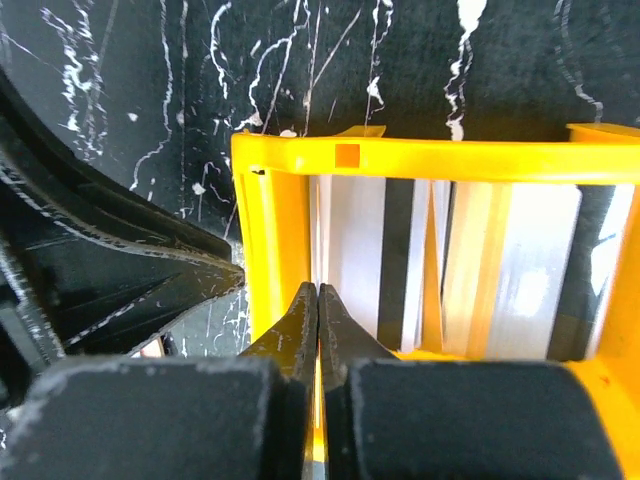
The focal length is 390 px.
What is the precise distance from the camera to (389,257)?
0.566 ft

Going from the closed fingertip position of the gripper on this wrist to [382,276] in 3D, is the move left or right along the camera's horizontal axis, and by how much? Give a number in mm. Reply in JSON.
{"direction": "right", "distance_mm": 28}

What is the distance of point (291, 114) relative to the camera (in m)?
0.18

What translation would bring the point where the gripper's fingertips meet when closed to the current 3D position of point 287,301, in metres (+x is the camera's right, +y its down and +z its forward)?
(-0.014, 0.006, 0.025)

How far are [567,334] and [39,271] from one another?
206mm

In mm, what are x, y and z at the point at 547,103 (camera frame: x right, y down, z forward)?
(94, -59, 163)

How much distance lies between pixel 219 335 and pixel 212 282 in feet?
0.25

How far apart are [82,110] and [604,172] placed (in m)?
0.23

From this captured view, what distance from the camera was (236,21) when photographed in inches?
6.87

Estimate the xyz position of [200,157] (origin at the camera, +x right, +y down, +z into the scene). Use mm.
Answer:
(-63, -44, 200)

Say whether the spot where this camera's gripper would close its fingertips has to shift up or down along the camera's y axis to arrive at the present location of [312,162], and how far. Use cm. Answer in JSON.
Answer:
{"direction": "up", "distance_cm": 4.3}

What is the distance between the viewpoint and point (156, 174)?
0.684 ft

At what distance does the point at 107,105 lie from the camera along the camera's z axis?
200 mm

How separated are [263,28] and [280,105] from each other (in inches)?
1.31

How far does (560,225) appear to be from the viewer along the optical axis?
0.15 meters

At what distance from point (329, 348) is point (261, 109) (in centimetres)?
13.7

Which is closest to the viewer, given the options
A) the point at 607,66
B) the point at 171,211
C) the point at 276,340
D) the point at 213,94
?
the point at 276,340

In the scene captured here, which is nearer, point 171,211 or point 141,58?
point 141,58

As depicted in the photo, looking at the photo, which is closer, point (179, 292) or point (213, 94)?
point (179, 292)

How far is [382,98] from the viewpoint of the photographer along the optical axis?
17.5 cm

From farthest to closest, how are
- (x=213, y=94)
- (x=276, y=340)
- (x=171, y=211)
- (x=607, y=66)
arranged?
(x=171, y=211) > (x=213, y=94) > (x=607, y=66) > (x=276, y=340)

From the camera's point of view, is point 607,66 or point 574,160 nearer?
point 574,160

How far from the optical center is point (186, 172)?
205 mm

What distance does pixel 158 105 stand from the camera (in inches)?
7.67

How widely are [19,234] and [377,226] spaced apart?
4.92 inches

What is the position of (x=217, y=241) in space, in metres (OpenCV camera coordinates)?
(-0.051, -0.001, 0.188)

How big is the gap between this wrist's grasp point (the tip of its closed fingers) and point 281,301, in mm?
28
